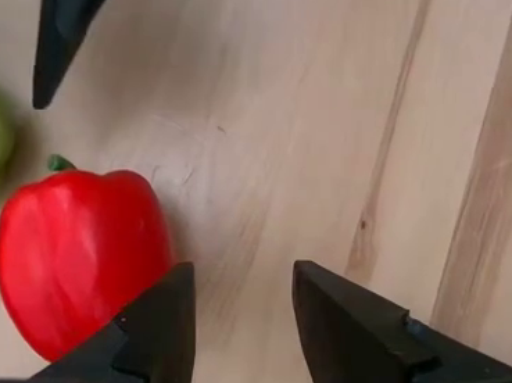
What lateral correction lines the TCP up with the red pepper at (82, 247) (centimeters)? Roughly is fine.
Left: 5 cm.

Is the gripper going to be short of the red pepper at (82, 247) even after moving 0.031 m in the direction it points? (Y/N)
Y.

